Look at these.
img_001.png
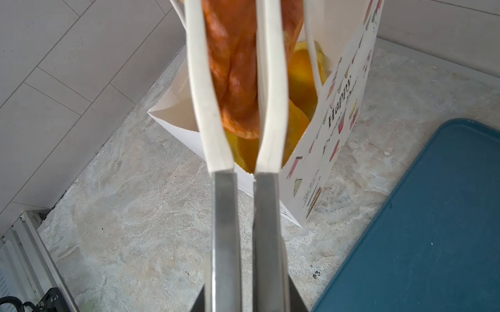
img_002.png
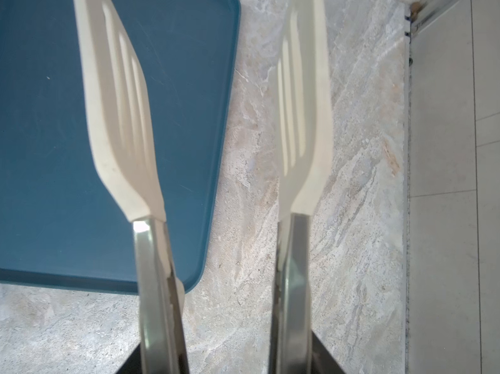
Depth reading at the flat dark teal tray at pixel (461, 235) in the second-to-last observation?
31.2 centimeters
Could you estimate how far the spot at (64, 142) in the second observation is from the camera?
21.1 centimeters
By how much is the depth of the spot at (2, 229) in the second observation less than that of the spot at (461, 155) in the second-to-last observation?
15.9 centimeters
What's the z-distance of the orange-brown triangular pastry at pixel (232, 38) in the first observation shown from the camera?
8.9 centimeters
